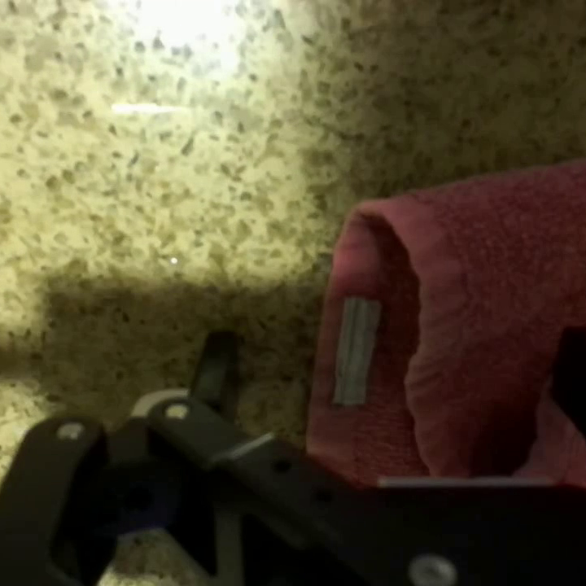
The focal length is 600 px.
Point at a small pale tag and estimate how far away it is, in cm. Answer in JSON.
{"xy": [356, 350], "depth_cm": 15.4}
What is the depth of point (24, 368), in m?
0.148
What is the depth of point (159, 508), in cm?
11.5
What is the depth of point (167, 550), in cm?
16.3
